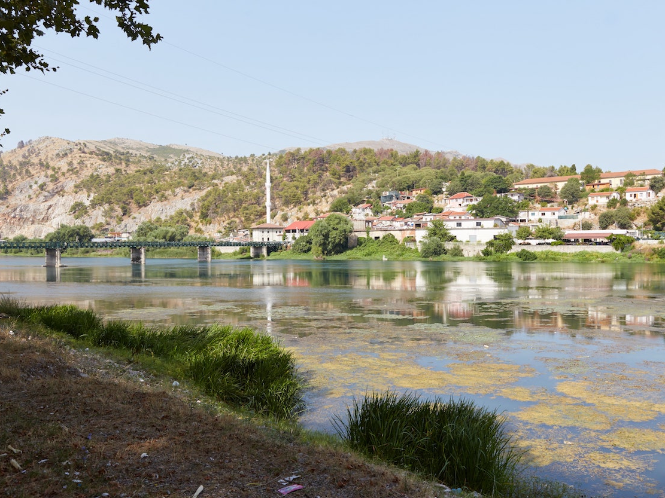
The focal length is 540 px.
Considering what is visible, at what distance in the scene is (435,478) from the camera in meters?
6.53

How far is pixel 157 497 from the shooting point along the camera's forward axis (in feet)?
15.5

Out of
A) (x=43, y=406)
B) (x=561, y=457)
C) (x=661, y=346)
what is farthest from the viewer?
(x=661, y=346)

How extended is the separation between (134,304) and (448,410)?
80.6 feet

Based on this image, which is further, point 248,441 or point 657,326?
point 657,326

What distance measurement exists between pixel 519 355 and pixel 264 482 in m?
12.0

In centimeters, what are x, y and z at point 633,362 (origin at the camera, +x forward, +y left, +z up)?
(1439, -809, -306)

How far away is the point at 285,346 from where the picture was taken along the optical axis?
16919 mm

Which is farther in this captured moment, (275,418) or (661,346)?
(661,346)

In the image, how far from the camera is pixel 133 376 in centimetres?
985

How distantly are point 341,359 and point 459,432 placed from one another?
26.5 ft

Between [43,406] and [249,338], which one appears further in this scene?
[249,338]

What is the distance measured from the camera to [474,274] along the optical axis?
2038 inches

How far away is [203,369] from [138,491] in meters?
5.96

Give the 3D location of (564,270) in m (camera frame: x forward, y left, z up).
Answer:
(56.79, -24.50, -2.28)

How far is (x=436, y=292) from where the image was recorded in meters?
35.3

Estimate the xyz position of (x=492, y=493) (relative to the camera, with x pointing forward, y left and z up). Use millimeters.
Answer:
(6328, -1877, -2875)

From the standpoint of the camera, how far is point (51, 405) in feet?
23.0

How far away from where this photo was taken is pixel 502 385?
1219 cm

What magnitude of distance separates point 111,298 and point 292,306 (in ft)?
39.7

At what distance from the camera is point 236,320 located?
2239 cm

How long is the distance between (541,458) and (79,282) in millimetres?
46043

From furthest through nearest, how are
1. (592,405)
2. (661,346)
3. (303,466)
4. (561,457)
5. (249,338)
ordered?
(661,346) → (249,338) → (592,405) → (561,457) → (303,466)
